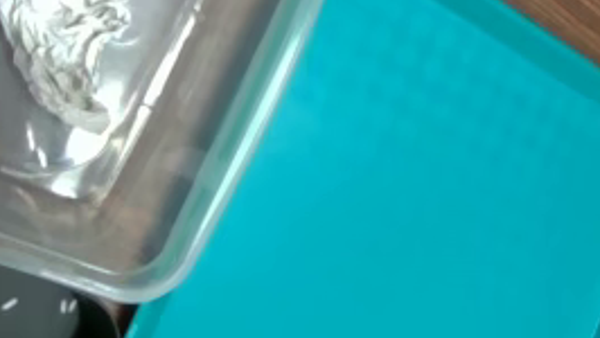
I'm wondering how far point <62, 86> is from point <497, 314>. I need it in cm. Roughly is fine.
About 28cm
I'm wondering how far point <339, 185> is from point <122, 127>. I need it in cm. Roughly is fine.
About 11cm
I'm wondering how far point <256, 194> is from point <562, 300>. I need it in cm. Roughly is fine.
About 22cm
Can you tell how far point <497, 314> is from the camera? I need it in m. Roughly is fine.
About 0.43m
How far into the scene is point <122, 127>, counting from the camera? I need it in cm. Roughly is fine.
About 33cm
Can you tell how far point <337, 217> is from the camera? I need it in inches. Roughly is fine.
About 15in
